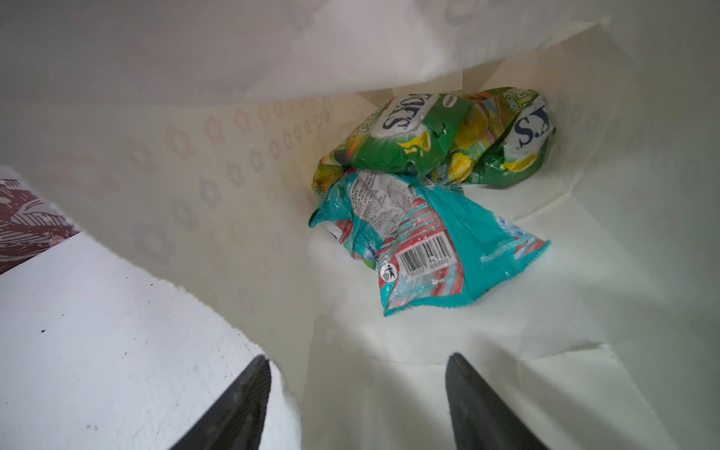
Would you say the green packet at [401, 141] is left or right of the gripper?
From what I can see, right.
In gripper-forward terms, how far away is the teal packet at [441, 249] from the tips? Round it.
3 in or so.
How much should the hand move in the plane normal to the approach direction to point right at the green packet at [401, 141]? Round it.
Go 1 in to the right and 2 in up.
